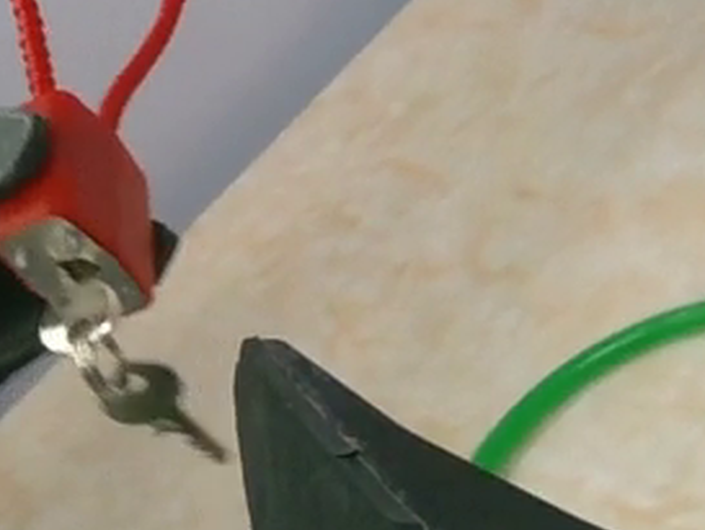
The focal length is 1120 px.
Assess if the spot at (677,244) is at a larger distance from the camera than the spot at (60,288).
yes

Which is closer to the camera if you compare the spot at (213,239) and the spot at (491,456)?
the spot at (491,456)

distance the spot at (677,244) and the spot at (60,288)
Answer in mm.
475 millimetres

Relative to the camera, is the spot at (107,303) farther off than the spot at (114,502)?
no

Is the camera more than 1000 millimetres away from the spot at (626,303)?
no

